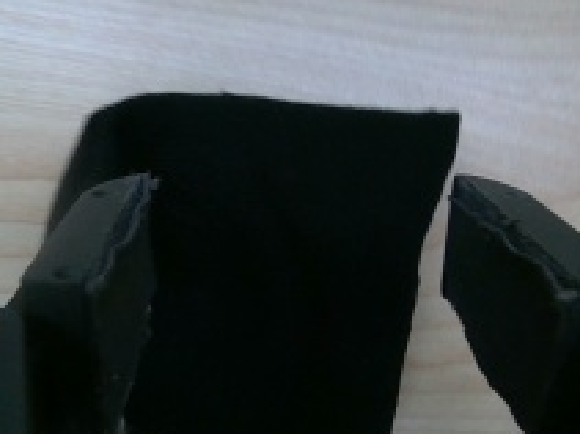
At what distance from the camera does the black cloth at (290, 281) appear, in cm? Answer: 16.0
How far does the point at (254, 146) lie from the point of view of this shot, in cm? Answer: 15.9
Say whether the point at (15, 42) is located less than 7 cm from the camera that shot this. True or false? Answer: False
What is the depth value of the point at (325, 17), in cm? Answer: 16.2
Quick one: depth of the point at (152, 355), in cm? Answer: 16.1
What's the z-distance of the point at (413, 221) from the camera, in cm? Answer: 16.2
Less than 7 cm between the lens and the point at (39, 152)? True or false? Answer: False
